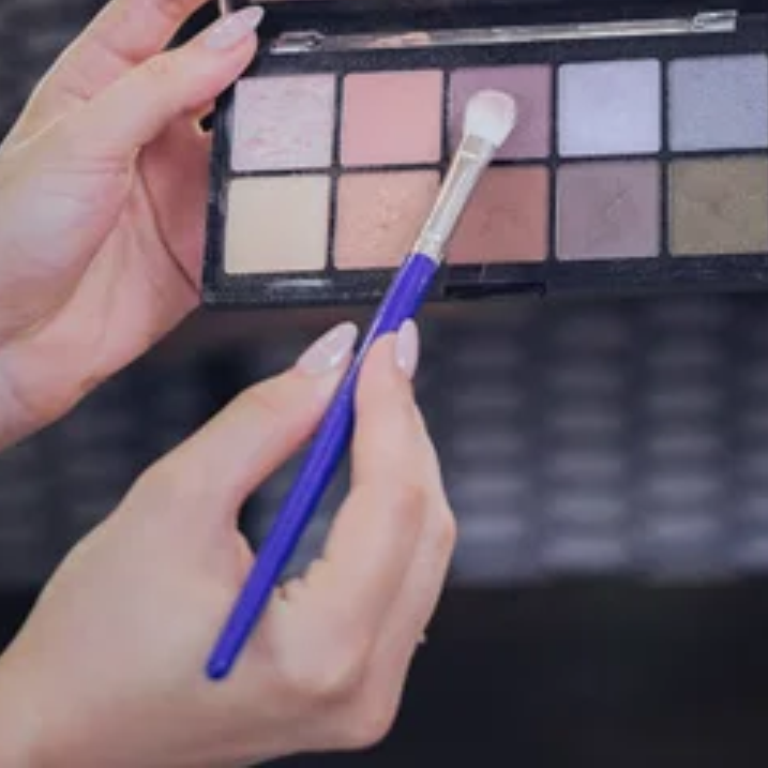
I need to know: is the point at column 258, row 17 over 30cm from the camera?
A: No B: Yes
B: Yes
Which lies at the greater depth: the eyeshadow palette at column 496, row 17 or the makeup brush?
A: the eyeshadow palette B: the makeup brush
A: the eyeshadow palette
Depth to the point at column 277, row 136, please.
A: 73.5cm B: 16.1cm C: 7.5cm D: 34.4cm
A: 73.5cm
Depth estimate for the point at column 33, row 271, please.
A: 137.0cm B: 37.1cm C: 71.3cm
C: 71.3cm
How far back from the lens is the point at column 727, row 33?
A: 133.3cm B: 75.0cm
B: 75.0cm
